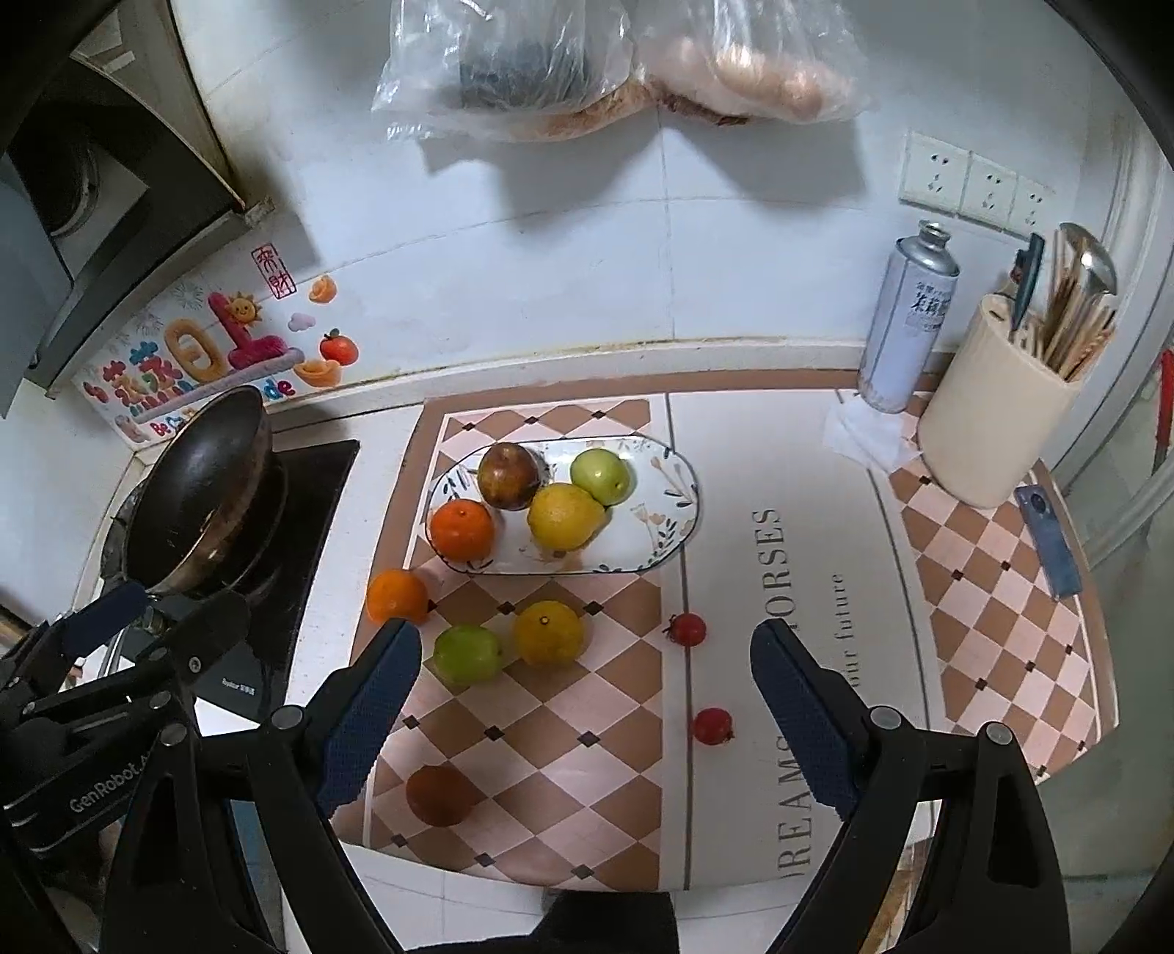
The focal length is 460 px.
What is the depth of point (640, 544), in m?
0.43
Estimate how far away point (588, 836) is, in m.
0.29
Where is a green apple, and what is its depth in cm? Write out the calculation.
Pixel: (596, 468)
Opposite edges: (577, 455), (627, 493)
Size in pixels = √((627 - 577)² + (493 - 455)²) = 63 px
Real size ≈ 6.1 cm
Distance = focal length × real size / size in pixels = 460 × 6.1 / 63 = 44.5 cm
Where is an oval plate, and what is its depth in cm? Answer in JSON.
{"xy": [646, 528], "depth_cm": 43.8}
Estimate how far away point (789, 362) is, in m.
0.53
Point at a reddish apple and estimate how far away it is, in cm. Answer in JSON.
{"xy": [336, 346], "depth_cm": 53.5}
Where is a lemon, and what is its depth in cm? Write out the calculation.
Pixel: (548, 630)
Opposite edges: (514, 634), (582, 630)
Size in pixels = √((582 - 514)² + (634 - 630)²) = 68 px
Real size ≈ 5.6 cm
Distance = focal length × real size / size in pixels = 460 × 5.6 / 68 = 37.9 cm
